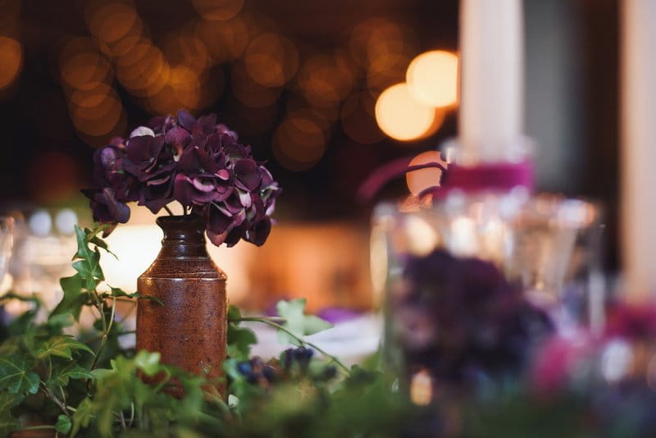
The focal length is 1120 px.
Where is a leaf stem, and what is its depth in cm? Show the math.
Position in the image: (298, 339)
Edges: (239, 318), (350, 371)
Apparent size = √((350 − 239)² + (371 − 318)²) = 123 px
Physical size ≈ 9.1 cm
Depth = focal length × physical size / apparent size = 1120 × 9.1 / 123 = 82.9 cm
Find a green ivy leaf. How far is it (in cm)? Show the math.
Position in the image: (88, 260)
Edges: (80, 228), (93, 289)
Apparent size = √((93 − 80)² + (289 − 228)²) = 62 px
Physical size ≈ 4.5 cm
Depth = focal length × physical size / apparent size = 1120 × 4.5 / 62 = 81.3 cm
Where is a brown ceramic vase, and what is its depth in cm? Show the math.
Position in the image: (183, 301)
Edges: (176, 216), (189, 371)
Apparent size = √((189 − 176)² + (371 − 216)²) = 156 px
Physical size ≈ 10.9 cm
Depth = focal length × physical size / apparent size = 1120 × 10.9 / 156 = 78.3 cm
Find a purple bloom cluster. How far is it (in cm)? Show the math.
Position in the image: (186, 177)
Edges: (94, 159), (276, 195)
Apparent size = √((276 − 94)² + (195 − 159)²) = 186 px
Physical size ≈ 13.1 cm
Depth = focal length × physical size / apparent size = 1120 × 13.1 / 186 = 78.9 cm
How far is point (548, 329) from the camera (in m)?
0.594
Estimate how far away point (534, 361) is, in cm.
57.2
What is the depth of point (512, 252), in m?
0.617
